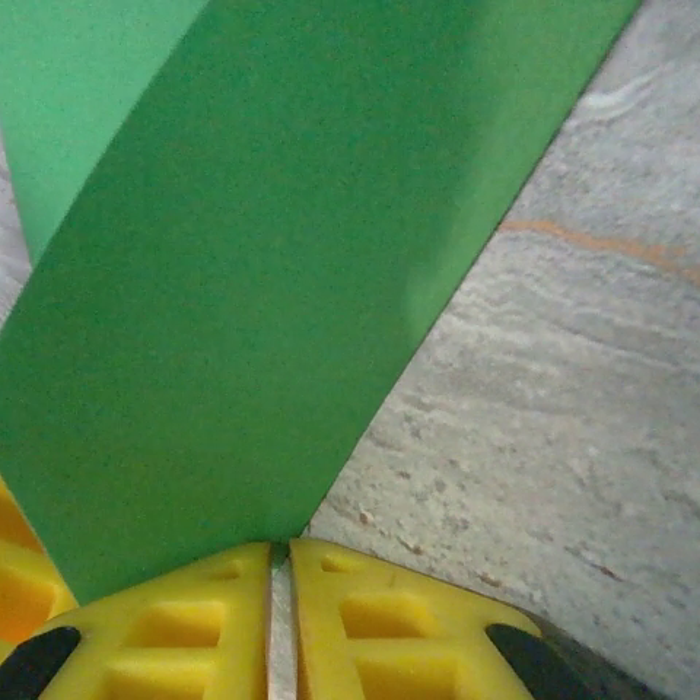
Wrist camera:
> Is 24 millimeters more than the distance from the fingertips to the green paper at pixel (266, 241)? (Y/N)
N
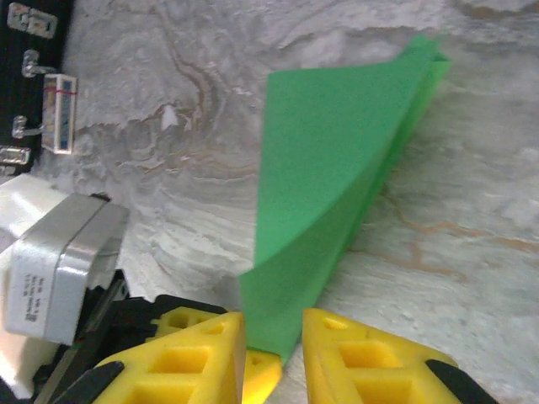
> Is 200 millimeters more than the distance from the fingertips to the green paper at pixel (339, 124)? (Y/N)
Y
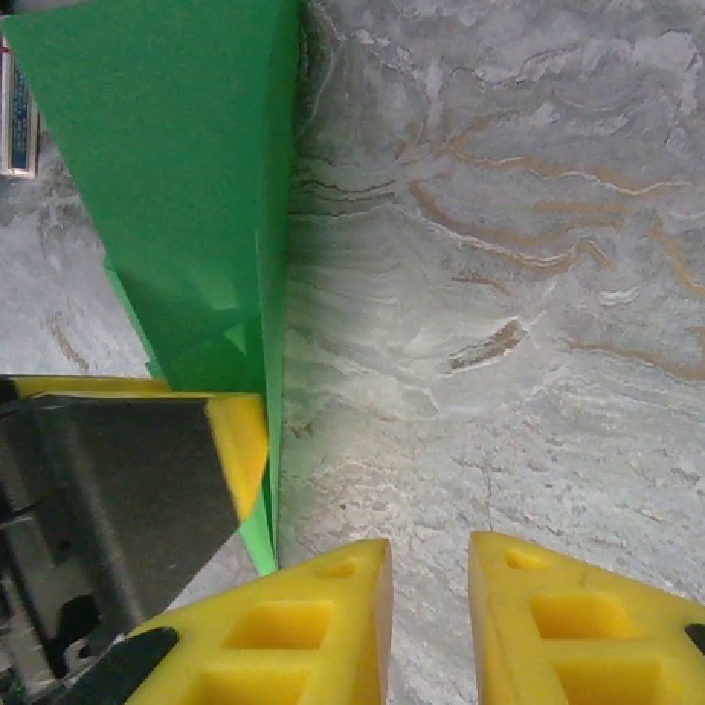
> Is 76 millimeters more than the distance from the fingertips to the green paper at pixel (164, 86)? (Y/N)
N
